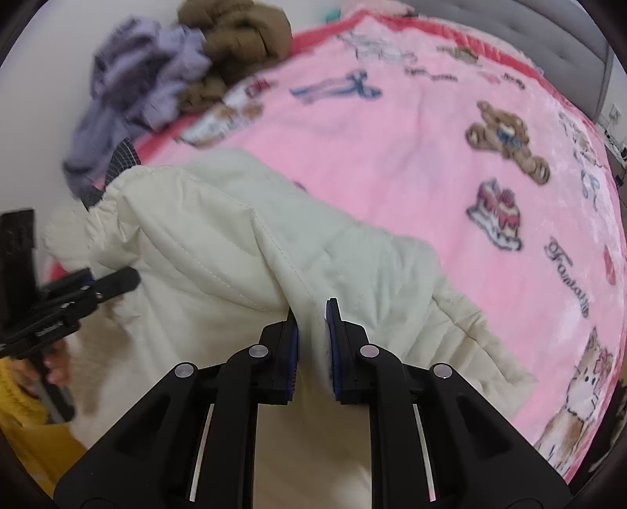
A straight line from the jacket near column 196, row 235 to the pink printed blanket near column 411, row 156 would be 30.1 centimeters long.
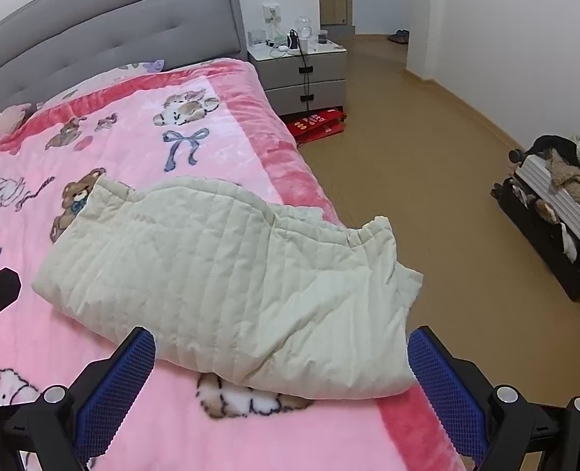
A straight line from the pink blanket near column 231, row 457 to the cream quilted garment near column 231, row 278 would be 21.7 centimeters long.
